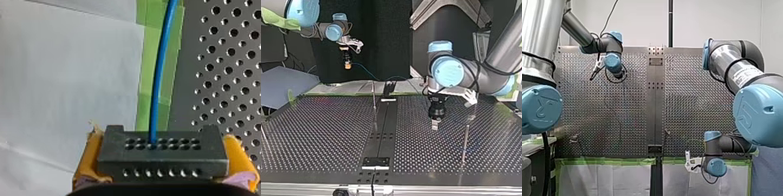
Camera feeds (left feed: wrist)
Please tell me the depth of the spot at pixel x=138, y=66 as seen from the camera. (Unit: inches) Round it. 16
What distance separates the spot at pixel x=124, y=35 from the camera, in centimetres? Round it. 40
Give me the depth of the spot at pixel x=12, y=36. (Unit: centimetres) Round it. 46
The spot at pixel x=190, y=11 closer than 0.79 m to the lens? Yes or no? Yes
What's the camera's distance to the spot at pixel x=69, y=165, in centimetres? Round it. 53
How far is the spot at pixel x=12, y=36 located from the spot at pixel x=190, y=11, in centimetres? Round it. 24
